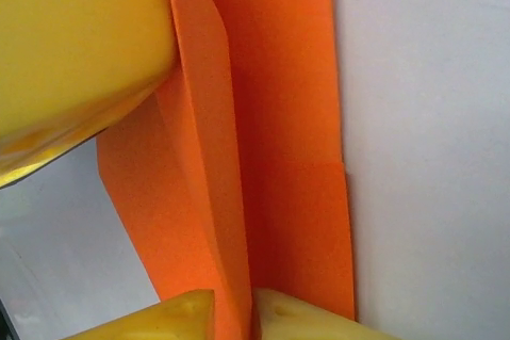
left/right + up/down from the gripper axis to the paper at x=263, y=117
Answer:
6 millimetres right / 40 millimetres up
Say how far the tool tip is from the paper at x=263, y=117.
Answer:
roughly 43 millimetres
